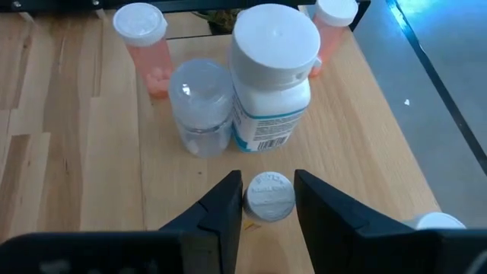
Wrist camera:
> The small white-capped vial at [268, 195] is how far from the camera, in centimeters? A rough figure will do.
9 centimeters
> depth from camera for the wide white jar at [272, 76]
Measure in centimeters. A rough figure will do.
11 centimeters
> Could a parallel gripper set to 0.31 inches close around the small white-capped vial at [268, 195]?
no
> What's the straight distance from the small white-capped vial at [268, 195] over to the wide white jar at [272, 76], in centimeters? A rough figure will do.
5 centimeters
